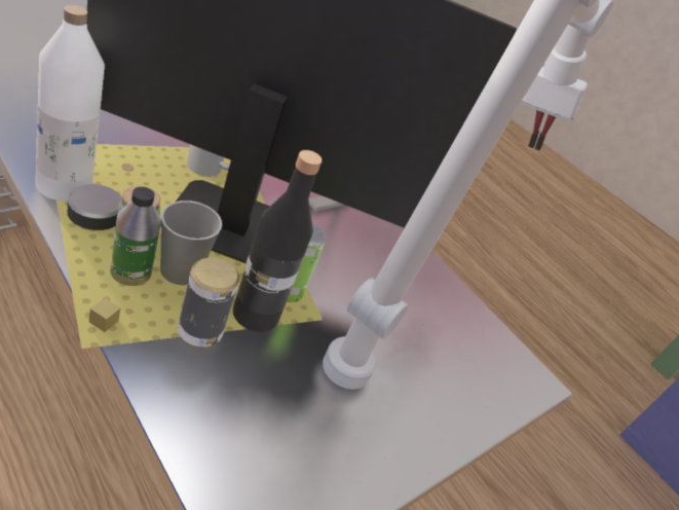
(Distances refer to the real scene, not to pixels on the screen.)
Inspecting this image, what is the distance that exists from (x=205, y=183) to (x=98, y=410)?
0.79 meters

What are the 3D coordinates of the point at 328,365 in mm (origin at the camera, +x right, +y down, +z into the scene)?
(-17, 163, 936)

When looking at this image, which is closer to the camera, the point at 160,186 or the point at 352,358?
the point at 352,358

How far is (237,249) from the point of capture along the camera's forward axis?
1074mm

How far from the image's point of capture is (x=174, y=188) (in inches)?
45.49

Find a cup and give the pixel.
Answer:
(184, 248)

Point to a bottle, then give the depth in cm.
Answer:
[136,239], 89.4 cm

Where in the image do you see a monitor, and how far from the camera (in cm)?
(285, 65), 92.7 cm

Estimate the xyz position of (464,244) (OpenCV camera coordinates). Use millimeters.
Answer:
(545, -47, 2728)

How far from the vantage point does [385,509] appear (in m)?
0.82

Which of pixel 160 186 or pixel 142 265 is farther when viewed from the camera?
pixel 160 186

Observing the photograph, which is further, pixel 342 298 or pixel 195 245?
pixel 342 298

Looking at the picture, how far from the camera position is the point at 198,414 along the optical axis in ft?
2.73

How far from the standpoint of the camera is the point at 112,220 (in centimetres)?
101.4

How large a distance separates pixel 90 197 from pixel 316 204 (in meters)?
0.42

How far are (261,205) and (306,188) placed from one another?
1.236 ft

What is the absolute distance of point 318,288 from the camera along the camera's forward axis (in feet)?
3.55

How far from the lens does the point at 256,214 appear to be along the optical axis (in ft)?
3.81

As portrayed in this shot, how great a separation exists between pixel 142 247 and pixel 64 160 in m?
0.22

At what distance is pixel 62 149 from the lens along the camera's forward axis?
97.6 cm
